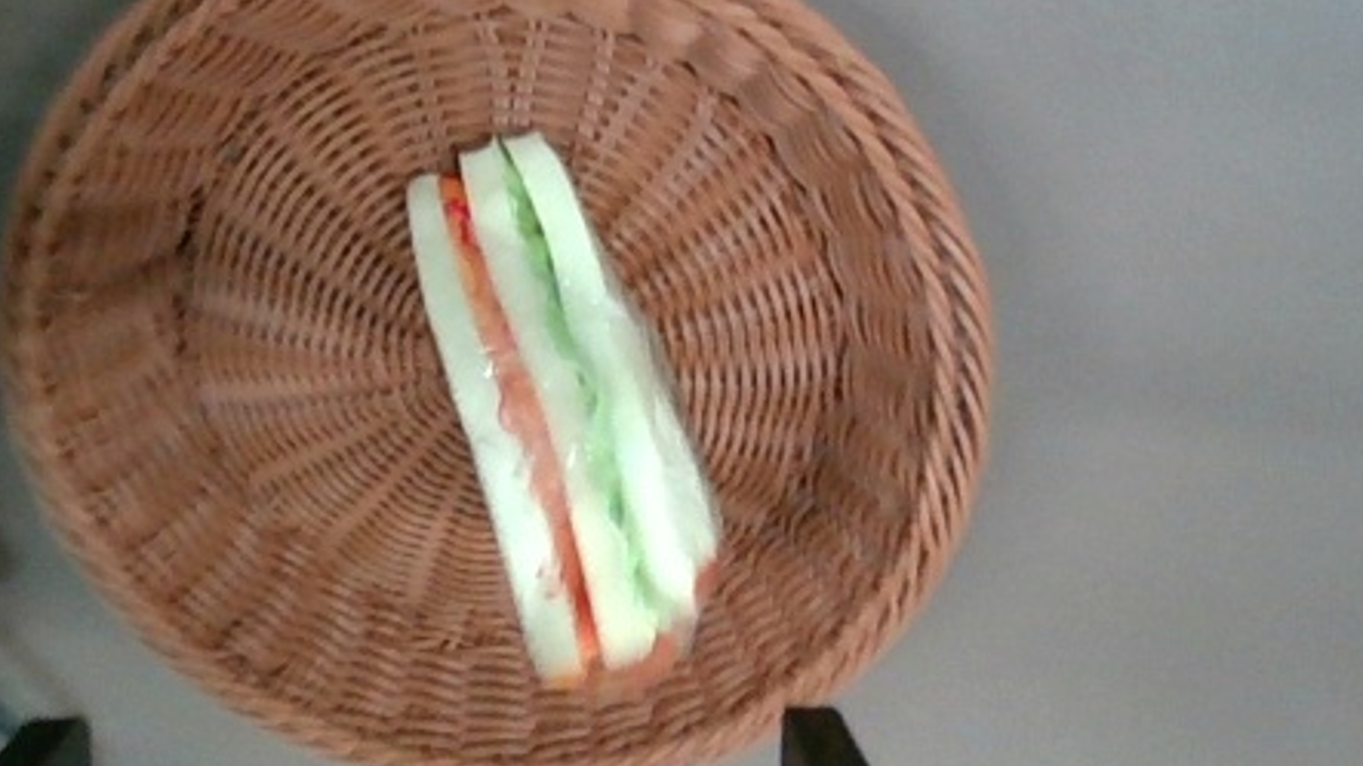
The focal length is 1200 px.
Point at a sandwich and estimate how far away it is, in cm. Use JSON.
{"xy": [592, 484], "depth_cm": 32.0}
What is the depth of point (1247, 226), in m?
0.372
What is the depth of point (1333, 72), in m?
0.353
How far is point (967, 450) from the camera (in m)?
0.348
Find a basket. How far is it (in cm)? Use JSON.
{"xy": [232, 413], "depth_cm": 40.3}
